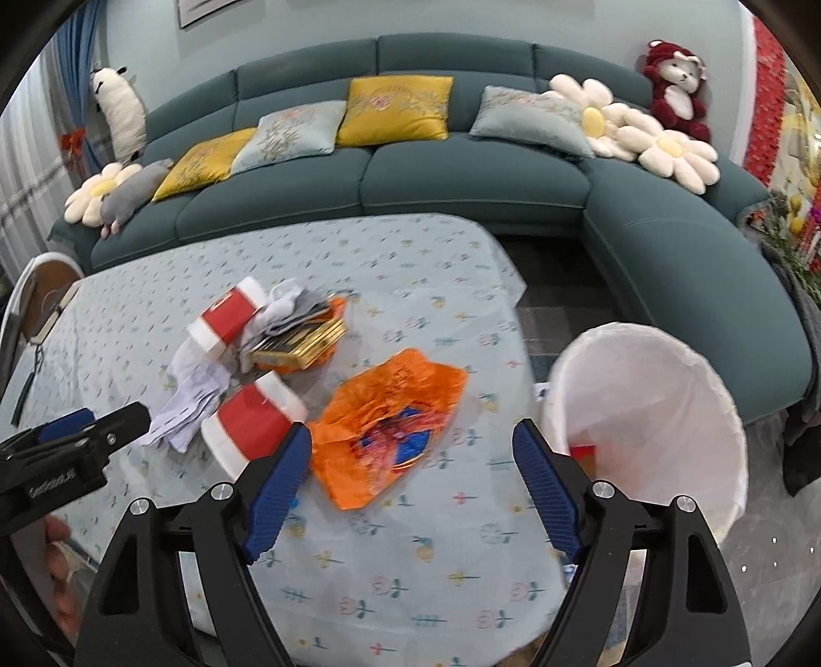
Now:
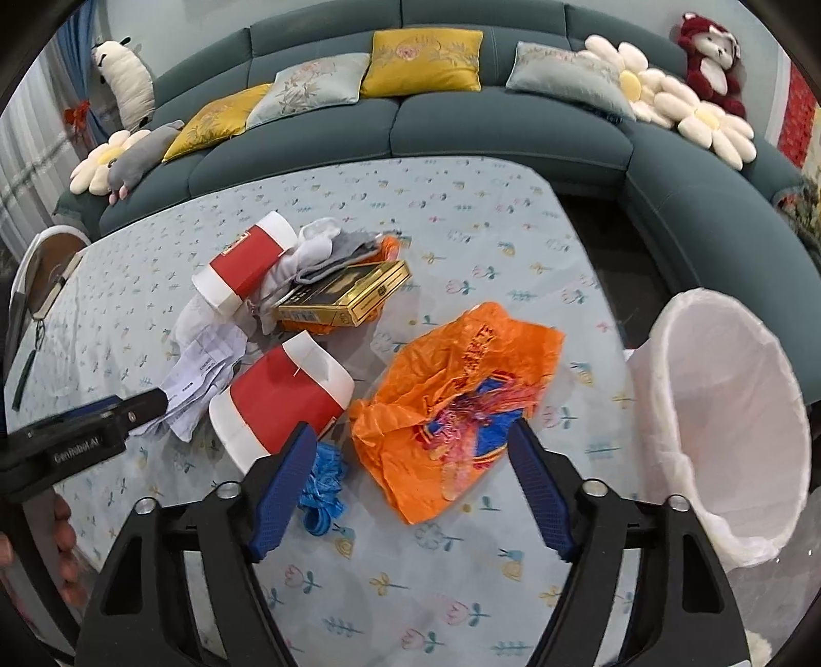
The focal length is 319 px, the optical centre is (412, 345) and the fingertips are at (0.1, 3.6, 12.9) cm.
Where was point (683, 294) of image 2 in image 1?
[594, 329]
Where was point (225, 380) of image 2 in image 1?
[213, 407]
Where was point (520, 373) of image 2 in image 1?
[434, 403]
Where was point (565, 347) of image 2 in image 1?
[472, 382]
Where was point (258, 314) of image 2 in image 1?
[238, 357]
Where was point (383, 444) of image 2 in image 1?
[324, 453]
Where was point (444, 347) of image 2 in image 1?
[373, 383]
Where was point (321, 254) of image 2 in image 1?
[285, 312]
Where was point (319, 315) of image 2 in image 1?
[281, 360]
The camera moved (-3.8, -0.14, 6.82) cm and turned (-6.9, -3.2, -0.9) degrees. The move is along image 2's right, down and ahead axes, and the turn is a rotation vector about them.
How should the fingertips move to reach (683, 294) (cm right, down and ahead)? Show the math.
In image 1: (594, 329)
Lens distortion: too large to triangulate
Estimated depth: about 19.6 cm
Right of the camera: about 23.1 cm
Down from the camera: about -4.3 cm
Offset = (right, down, depth) - fingertips = (23.1, -4.3, 19.6) - (0.1, 3.6, 12.9) = (23.0, -7.9, 6.7) cm
Would the fingertips close on that exact spot? no
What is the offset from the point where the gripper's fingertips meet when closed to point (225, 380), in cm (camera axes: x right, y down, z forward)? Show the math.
In image 1: (213, 407)
Lens distortion: too large to triangulate
Estimated depth: about 20.5 cm
Right of the camera: about -13.8 cm
Down from the camera: about 2.6 cm
Offset = (right, down, depth) - fingertips = (-13.8, 2.6, 20.5) - (0.1, 3.6, 12.9) = (-13.9, -1.0, 7.6) cm
Would the fingertips close on that exact spot? no
